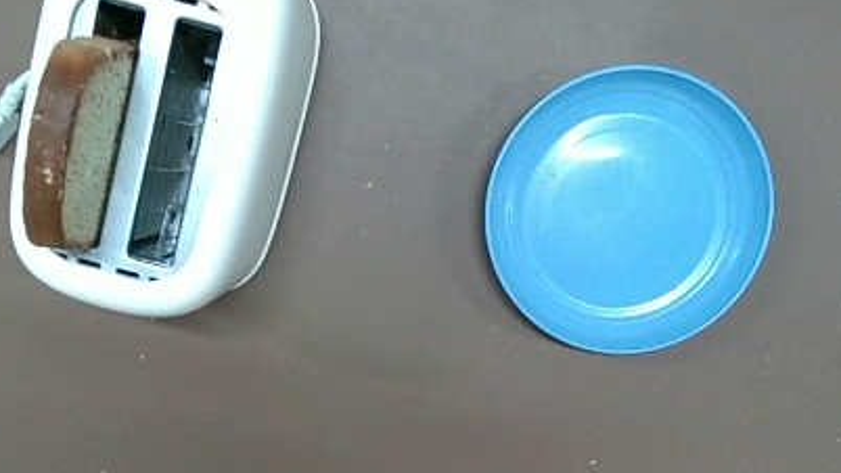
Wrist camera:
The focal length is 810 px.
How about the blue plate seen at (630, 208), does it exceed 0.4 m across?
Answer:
No
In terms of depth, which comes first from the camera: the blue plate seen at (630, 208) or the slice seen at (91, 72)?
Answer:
The slice
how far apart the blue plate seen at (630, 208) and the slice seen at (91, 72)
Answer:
~0.380 m
